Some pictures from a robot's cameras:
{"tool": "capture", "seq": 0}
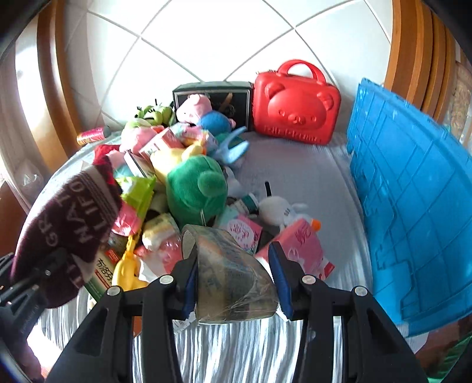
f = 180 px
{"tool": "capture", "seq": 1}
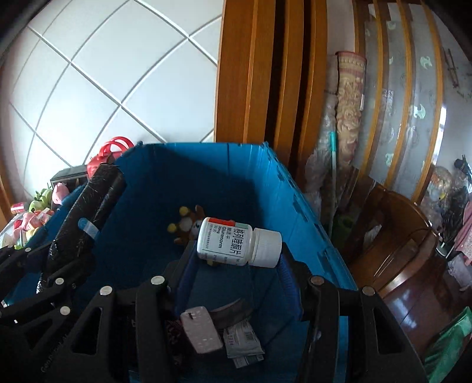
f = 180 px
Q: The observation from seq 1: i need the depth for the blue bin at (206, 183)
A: Around 58.1 centimeters
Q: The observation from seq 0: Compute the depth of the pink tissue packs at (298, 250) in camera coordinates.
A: Around 25.3 centimeters
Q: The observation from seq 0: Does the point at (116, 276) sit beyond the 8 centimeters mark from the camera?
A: Yep
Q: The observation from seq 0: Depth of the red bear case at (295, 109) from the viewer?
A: Around 49.8 centimeters
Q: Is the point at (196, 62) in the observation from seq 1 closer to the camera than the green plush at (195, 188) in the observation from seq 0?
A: Nope
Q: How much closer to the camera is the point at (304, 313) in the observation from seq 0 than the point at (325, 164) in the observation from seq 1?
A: 81.8 centimeters
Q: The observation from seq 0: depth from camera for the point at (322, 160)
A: Around 54.1 centimeters
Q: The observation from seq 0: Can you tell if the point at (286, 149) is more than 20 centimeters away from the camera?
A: Yep
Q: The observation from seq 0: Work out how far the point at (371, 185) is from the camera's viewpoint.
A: Around 29.7 centimeters
